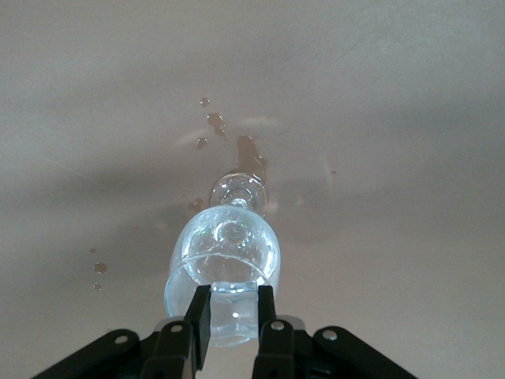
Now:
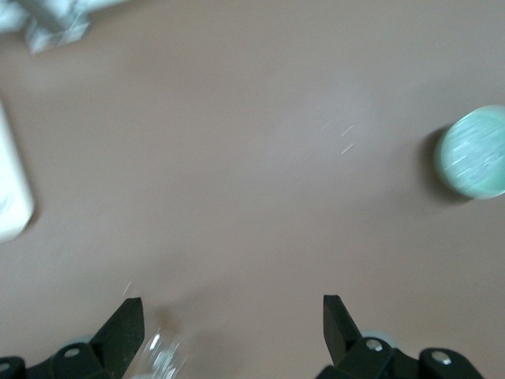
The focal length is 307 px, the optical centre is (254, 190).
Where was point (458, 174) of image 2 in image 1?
out of view
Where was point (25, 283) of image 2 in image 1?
[64, 65]
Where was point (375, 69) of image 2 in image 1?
out of view
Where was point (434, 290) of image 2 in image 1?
out of view
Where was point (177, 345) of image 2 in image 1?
[259, 189]
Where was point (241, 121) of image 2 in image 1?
out of view
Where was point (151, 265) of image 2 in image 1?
[241, 70]
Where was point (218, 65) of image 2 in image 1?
out of view
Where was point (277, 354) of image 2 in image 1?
[387, 226]
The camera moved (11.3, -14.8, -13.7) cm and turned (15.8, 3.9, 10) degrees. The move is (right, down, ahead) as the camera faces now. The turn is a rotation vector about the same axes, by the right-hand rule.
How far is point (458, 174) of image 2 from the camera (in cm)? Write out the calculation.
Match in image 1: out of view, so can't triangulate
Depth by eye ≈ 48.7 cm
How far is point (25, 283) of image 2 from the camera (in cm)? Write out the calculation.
Match in image 1: (64, 65)
Lens distortion: small
Without the rotation = (64, 65) rotated by (-15.8, -3.9, -10) degrees = (34, 187)
Disparity in y = 187 − 283 = -96 px
Pixels from centre = 187 − 190 = -3 px
Depth = (focal length × move down − pixels from centre × move ahead) / disparity = (307 × (-14.8) − (-3) × (-13.7)) / (-96) = (-4543.6 − 41.1) / (-96) = -4584.7 / (-96) = 47.8 cm
